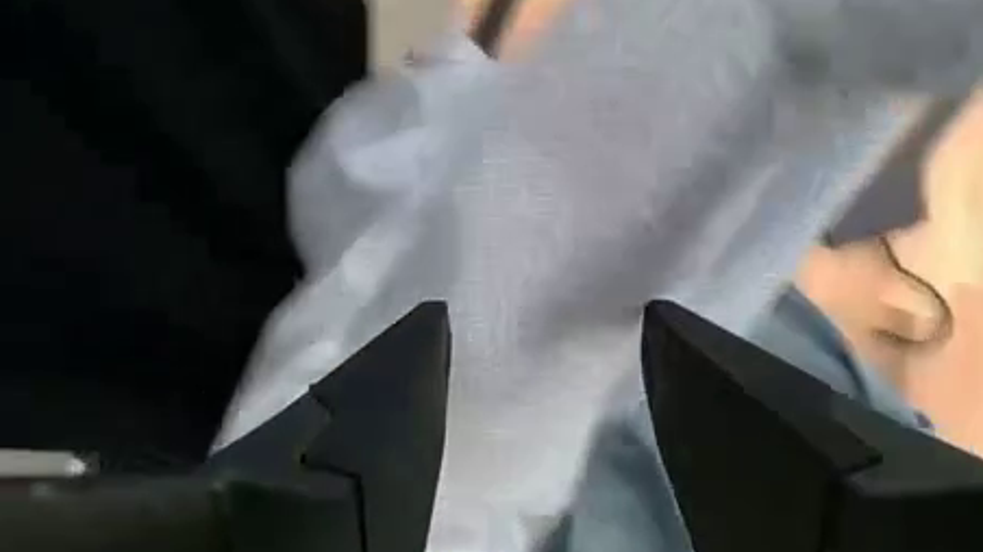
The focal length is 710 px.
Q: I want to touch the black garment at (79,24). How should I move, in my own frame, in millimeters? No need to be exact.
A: left: 171, up: 33, forward: 186
